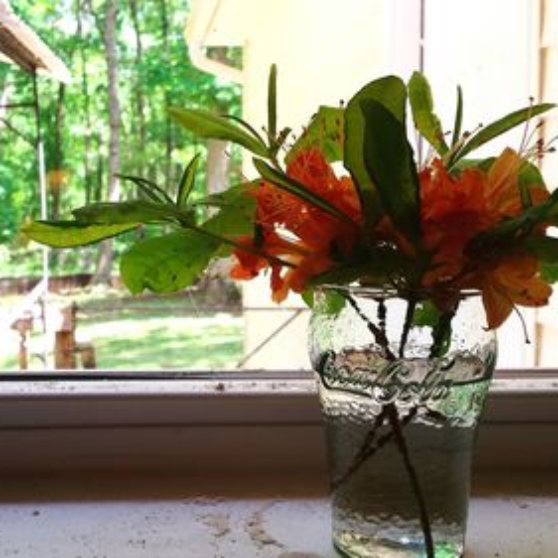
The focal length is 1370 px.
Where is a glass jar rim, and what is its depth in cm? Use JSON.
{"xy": [396, 292], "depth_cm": 63.9}
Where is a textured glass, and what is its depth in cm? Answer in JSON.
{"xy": [400, 419], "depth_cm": 65.0}
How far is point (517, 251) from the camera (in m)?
0.62
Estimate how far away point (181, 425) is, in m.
0.72
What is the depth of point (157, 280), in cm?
65.7
